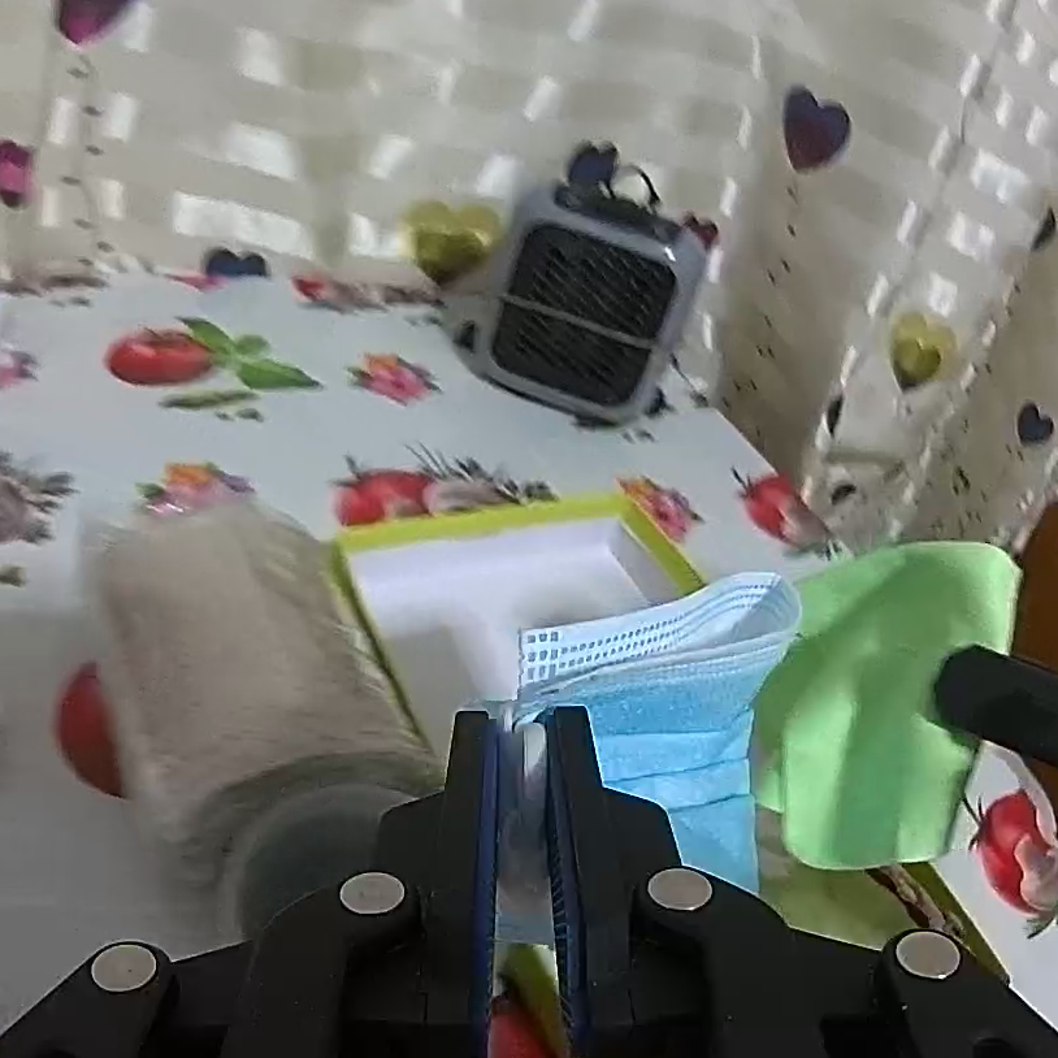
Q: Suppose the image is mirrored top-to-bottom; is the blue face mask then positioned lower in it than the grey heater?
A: no
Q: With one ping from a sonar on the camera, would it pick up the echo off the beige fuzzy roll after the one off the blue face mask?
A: yes
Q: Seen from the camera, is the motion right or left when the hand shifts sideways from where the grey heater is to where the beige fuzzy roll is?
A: left
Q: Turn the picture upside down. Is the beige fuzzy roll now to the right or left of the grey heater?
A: right
